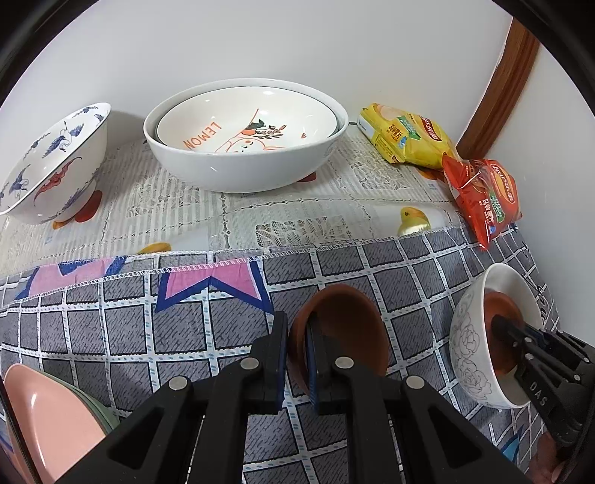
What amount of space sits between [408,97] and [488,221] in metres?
0.269

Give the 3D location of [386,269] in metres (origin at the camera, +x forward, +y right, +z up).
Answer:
(0.180, 0.073, -0.022)

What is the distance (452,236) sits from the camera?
0.218 meters

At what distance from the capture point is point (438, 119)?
0.376 m

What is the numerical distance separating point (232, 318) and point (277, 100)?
253 mm

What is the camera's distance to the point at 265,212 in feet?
0.626

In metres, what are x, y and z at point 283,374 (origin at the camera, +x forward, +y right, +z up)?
(0.072, -0.005, -0.047)

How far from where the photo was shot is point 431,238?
8.20 inches

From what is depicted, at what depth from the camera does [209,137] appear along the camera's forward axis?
0.237 metres

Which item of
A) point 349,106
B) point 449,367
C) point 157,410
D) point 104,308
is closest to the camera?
point 157,410

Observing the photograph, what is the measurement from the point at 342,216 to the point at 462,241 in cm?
15.3

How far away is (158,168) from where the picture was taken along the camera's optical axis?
0.219 meters

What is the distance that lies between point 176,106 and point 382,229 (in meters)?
0.253

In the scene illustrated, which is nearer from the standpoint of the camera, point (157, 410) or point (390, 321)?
point (157, 410)

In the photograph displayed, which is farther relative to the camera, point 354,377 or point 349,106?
point 349,106

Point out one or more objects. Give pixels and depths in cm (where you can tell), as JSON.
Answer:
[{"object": "grey checked cloth", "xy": [147, 329], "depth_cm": 12.0}, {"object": "small brown clay bowl", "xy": [343, 329], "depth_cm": 13.1}, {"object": "blue-and-red patterned bowl", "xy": [50, 164]}, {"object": "pink plate", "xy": [47, 423]}]

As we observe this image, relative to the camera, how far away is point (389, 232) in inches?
7.97

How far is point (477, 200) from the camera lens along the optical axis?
8.30 inches
